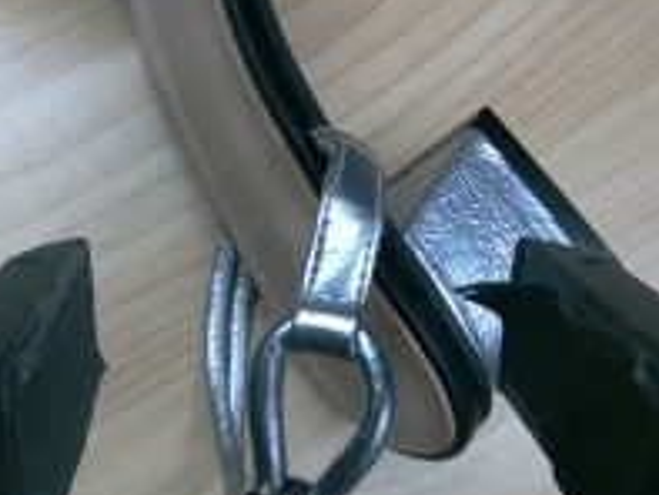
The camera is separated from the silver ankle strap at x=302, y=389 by 18.9 centimetres.
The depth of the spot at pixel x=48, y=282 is 8.8 centimetres.
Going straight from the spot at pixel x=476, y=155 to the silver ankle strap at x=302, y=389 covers 7.5 centimetres.
